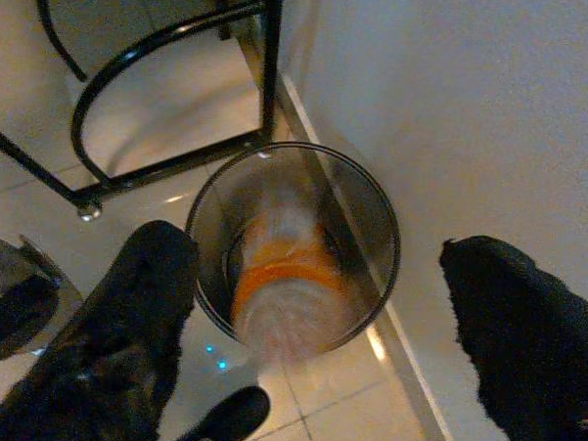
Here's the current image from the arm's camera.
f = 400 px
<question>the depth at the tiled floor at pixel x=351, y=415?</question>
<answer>68.0 cm</answer>
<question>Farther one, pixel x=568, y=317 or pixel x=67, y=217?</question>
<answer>pixel x=67, y=217</answer>
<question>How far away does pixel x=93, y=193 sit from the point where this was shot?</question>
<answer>69.4 cm</answer>
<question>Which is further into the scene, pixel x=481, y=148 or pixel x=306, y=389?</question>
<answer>pixel x=306, y=389</answer>
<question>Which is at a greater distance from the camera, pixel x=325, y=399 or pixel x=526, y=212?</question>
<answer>pixel x=325, y=399</answer>
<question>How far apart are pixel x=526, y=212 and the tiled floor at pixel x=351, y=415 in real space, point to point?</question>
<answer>51.0 cm</answer>
